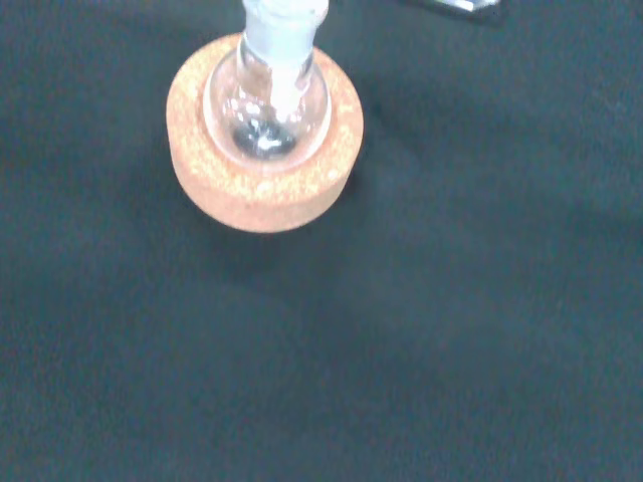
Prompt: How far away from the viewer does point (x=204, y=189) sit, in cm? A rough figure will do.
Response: around 23cm

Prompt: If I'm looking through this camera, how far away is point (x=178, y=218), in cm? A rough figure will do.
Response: around 25cm

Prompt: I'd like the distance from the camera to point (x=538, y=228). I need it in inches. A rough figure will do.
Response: around 11in

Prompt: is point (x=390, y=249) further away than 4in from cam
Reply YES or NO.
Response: YES

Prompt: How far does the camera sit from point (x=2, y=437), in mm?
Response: around 213mm

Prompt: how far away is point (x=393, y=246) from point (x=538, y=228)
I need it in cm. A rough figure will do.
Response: around 7cm

